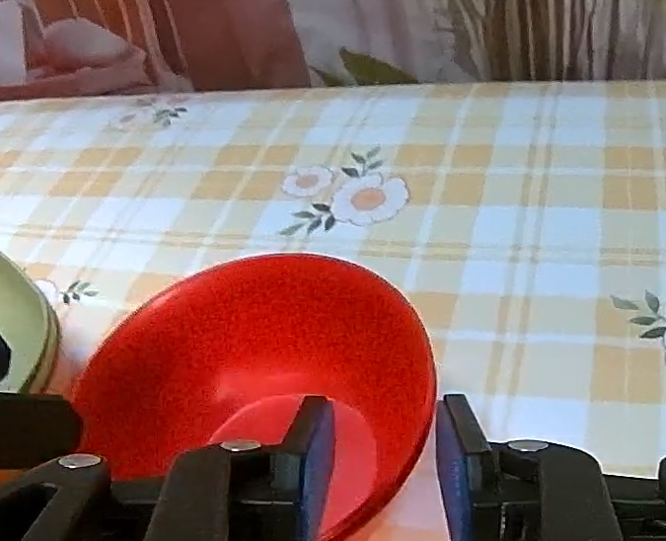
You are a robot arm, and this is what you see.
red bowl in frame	Yes.
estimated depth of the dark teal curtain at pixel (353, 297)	No dark teal curtain visible.
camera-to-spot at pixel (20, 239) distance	409 millimetres.
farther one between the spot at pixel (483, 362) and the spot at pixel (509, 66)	The spot at pixel (509, 66).
